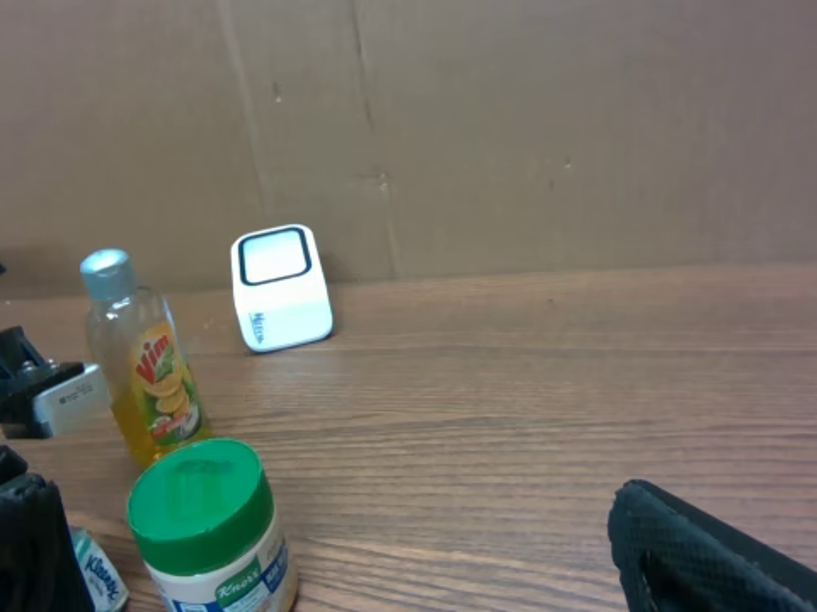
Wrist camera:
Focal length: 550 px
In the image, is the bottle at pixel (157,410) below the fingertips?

no

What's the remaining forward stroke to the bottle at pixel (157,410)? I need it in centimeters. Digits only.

24.3

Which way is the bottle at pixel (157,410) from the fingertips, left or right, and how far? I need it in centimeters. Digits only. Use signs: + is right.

-13.3

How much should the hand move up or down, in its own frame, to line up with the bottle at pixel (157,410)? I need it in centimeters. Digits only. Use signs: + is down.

15.4

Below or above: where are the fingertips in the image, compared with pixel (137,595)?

above

